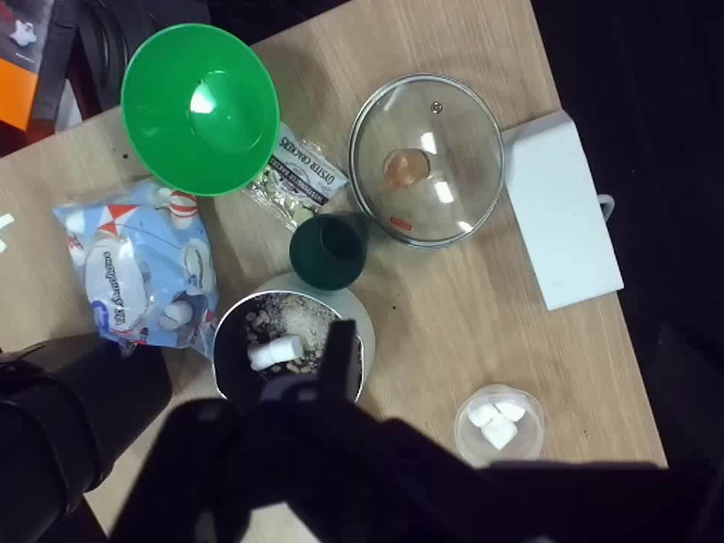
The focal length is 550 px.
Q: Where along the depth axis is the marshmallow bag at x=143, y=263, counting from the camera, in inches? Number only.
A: 23.7
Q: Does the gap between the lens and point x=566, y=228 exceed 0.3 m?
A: Yes.
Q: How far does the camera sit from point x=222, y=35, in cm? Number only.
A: 52.9
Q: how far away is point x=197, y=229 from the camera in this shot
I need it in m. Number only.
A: 0.627
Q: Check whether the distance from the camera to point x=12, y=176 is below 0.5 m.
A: No.
